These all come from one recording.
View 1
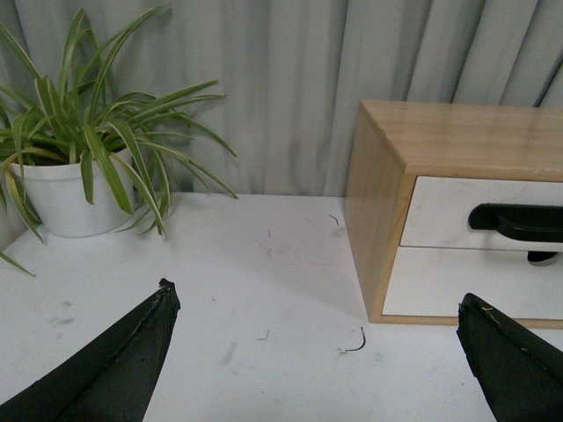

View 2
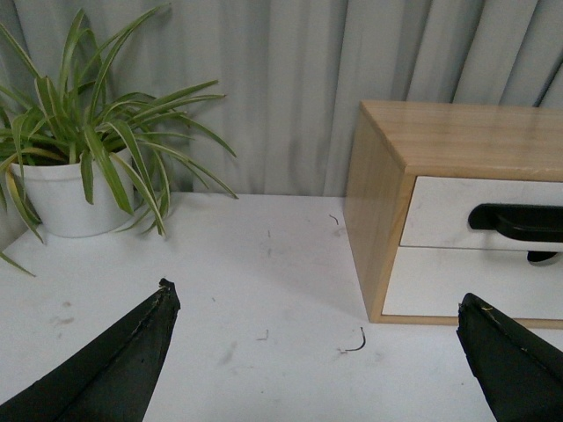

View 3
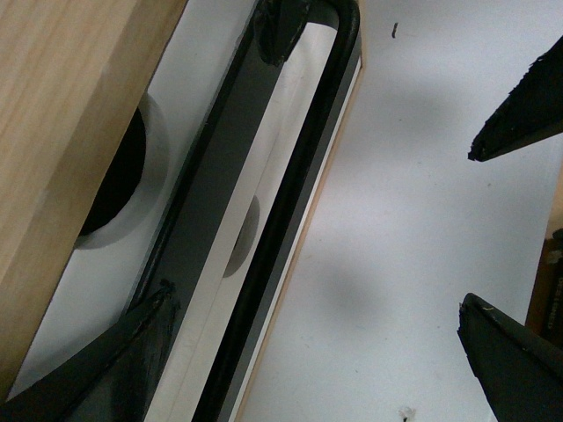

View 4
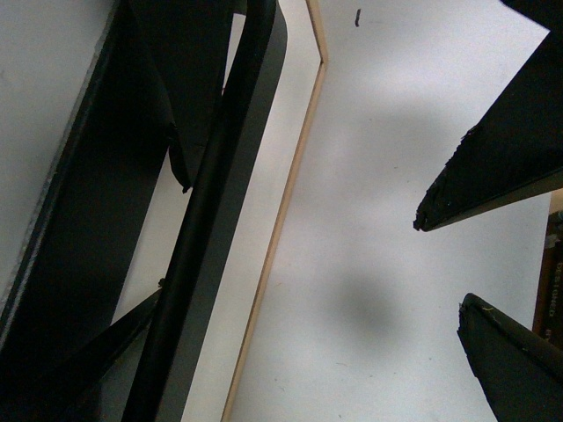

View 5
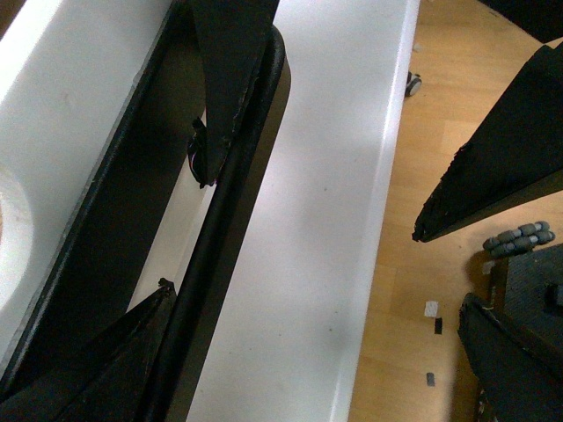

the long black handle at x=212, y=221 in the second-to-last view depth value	67 millimeters
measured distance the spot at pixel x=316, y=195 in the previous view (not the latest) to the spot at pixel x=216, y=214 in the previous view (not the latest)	168 millimeters
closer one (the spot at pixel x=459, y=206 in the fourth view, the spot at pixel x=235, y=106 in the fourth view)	the spot at pixel x=235, y=106 in the fourth view
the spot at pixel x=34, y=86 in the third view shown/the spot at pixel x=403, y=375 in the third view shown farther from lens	the spot at pixel x=403, y=375 in the third view shown
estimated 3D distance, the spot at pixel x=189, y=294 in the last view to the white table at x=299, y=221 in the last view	170 millimeters
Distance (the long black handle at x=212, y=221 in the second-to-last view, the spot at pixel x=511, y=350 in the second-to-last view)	73 millimeters
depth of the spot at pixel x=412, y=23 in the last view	288 millimeters
